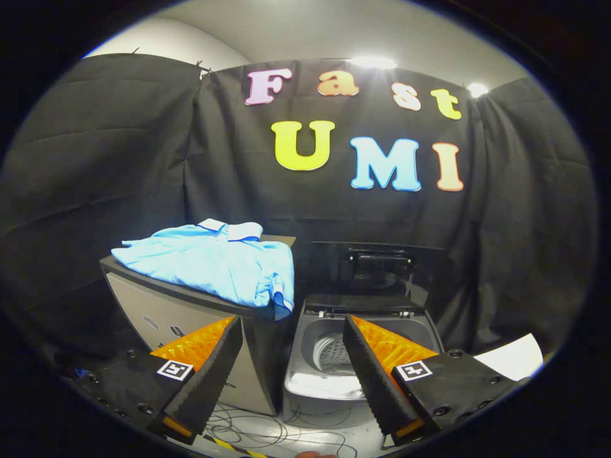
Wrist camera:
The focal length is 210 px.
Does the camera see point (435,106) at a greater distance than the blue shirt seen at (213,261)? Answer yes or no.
yes
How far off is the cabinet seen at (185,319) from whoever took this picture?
Approximately 26.2 cm.
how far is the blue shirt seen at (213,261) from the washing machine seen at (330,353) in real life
I'd say 44.1 cm.
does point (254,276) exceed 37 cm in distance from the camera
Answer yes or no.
no
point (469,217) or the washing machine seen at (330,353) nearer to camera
That would be the washing machine seen at (330,353).
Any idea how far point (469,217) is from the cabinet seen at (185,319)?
About 131.1 cm, straight-line.
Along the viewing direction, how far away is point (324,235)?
It's 106.5 cm away.
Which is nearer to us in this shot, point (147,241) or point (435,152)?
It looks like point (147,241) is nearer.
